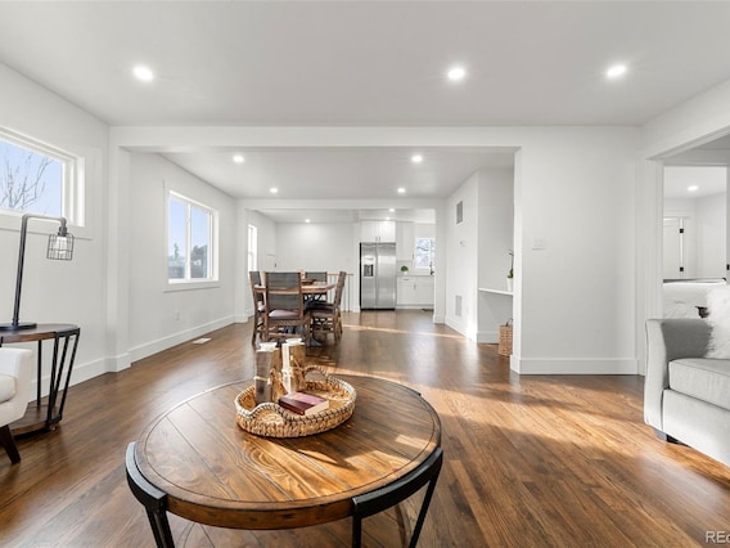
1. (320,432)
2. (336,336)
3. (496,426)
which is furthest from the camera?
(336,336)

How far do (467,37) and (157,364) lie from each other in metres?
3.85

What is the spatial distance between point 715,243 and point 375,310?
22.4 ft

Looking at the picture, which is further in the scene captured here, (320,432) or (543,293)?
(543,293)

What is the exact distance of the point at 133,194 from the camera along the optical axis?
3.80m

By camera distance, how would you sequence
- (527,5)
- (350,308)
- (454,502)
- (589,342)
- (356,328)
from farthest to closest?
(350,308), (356,328), (589,342), (527,5), (454,502)

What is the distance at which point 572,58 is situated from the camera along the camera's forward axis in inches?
88.3

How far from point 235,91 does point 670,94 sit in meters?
3.34

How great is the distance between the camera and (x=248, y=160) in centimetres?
443

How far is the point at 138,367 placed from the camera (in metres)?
3.57

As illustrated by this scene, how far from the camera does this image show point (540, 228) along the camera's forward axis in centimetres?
335

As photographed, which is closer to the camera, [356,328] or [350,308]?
[356,328]

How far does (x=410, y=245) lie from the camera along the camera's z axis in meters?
9.20

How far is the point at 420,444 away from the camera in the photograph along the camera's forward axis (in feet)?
3.33

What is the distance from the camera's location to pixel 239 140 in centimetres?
339

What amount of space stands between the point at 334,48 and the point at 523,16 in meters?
1.08

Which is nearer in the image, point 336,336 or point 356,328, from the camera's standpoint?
point 336,336

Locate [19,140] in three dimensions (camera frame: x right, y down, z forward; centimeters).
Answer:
(-248, -96, 267)

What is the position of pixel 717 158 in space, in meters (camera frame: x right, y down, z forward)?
(3.47, -1.13, 3.40)

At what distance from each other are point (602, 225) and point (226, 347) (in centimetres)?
433

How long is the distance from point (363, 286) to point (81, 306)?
627 cm

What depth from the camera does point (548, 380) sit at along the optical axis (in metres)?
3.16

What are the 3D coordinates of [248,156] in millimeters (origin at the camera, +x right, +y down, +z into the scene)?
(-1365, -1385, 4284)
